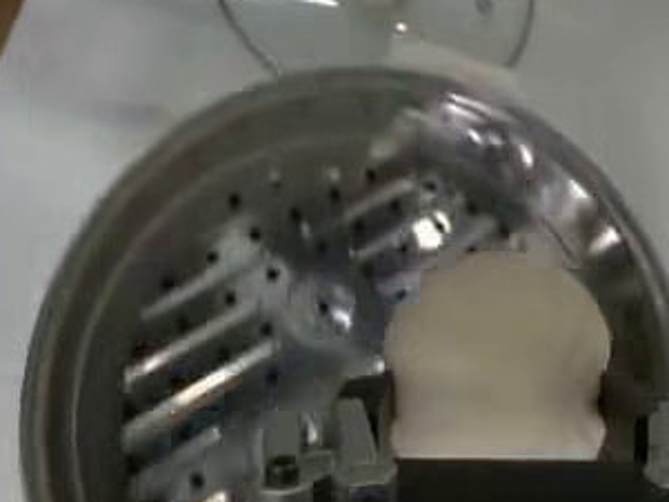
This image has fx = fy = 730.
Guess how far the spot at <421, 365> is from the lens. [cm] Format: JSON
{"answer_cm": 21.5}

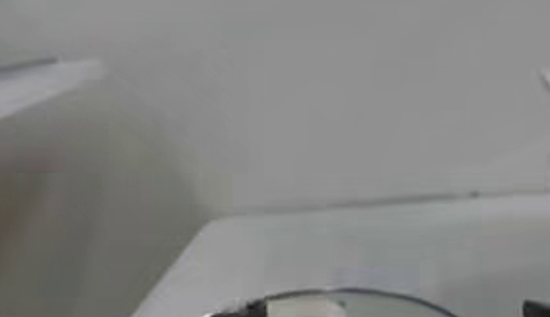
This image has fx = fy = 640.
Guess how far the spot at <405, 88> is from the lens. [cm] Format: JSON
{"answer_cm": 70.7}

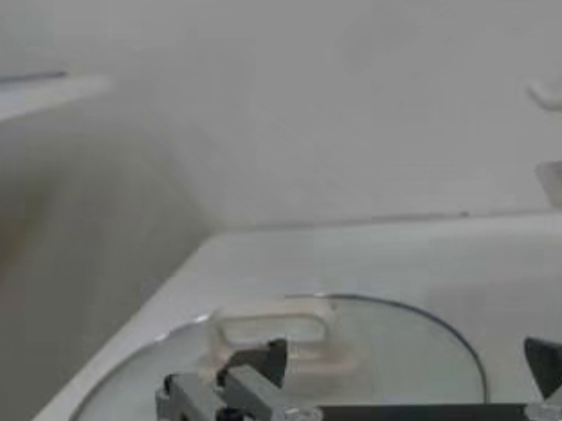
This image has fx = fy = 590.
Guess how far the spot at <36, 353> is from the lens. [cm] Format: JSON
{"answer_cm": 91.0}

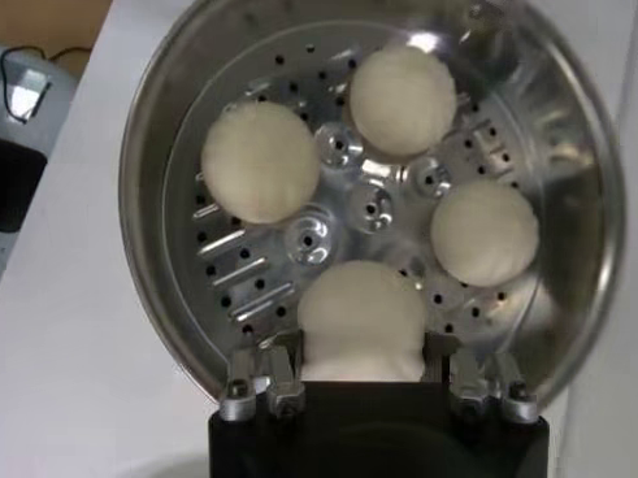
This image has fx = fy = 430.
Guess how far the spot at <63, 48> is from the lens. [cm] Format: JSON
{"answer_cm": 114.6}

